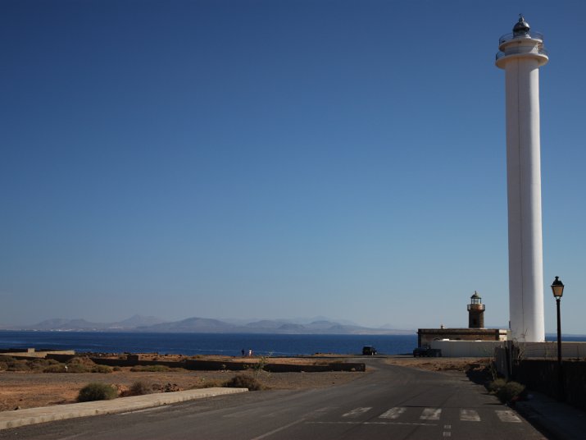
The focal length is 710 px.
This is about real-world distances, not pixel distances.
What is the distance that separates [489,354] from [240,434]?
2093 inches

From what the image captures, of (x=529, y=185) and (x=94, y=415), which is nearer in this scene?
(x=94, y=415)

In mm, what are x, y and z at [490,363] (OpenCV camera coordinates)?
(13374, 9686, 48086)

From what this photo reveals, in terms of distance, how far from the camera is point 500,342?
6196 centimetres

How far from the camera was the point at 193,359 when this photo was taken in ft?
191

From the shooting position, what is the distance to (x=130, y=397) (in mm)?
24090

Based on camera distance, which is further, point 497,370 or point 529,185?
point 529,185

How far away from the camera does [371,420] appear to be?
58.2 feet

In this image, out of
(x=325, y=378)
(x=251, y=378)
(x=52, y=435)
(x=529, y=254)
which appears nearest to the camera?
(x=52, y=435)

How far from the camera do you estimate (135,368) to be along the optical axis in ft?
173

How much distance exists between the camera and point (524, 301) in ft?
174

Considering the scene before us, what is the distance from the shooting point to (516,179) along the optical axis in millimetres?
53765

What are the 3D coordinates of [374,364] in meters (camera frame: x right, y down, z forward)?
(7.09, 12.45, 61.39)

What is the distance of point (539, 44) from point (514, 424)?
4514 cm

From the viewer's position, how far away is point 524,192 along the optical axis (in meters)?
53.4

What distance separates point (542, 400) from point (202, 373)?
27.5 meters

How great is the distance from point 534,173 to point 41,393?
3943cm

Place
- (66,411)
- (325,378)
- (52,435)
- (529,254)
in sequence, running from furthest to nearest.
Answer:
(529,254), (325,378), (66,411), (52,435)

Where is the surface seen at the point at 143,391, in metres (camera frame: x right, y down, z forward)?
(-5.59, 6.41, 26.54)

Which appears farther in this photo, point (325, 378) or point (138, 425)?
point (325, 378)

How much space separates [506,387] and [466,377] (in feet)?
59.2

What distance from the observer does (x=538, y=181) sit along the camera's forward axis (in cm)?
5346

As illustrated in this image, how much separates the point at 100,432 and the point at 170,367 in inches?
1630
